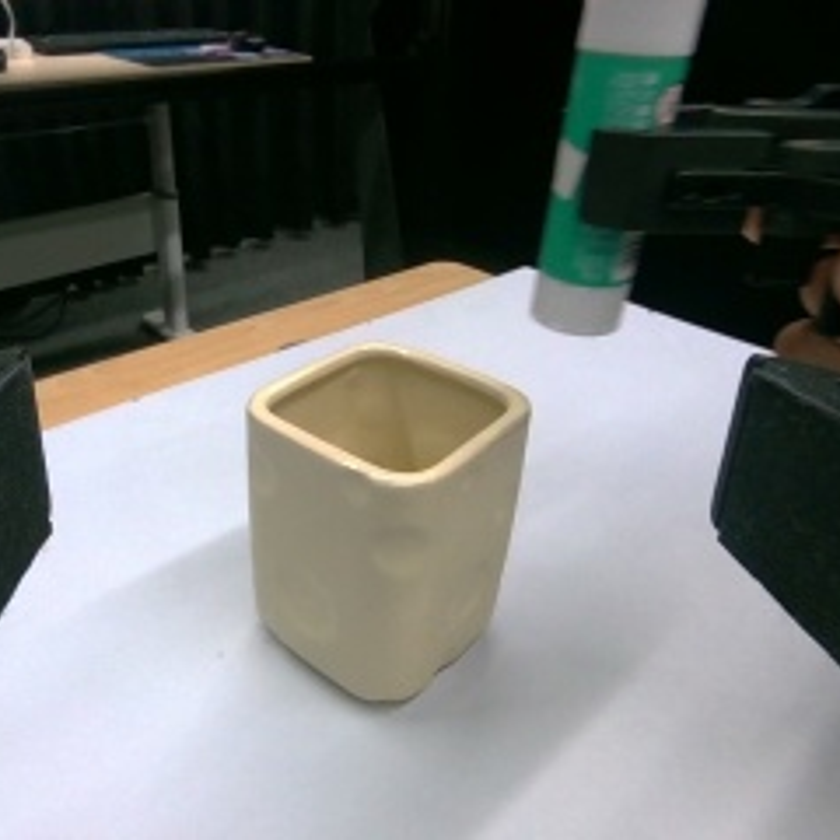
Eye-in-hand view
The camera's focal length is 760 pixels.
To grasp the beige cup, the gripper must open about 0.095 m.
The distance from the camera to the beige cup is 0.322 m.
